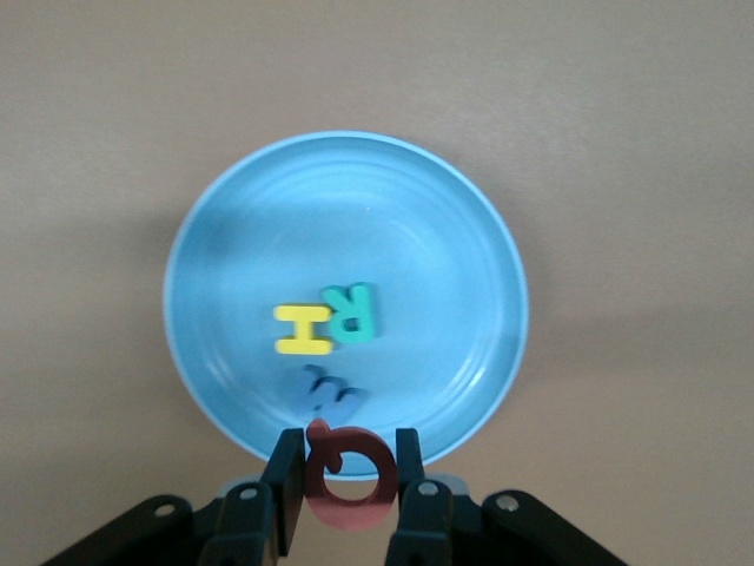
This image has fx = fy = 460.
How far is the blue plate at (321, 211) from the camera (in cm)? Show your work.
True size ≈ 19.7 cm
Opposite edges: (164, 290), (527, 301)
Size in the image = √((527 − 164)² + (301 − 290)²) = 363 px
Distance = focal length × true size / size in the image = 460 × 19.7 / 363 = 25.0 cm
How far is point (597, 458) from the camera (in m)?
0.292
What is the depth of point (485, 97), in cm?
24.6
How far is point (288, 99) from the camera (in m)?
0.249
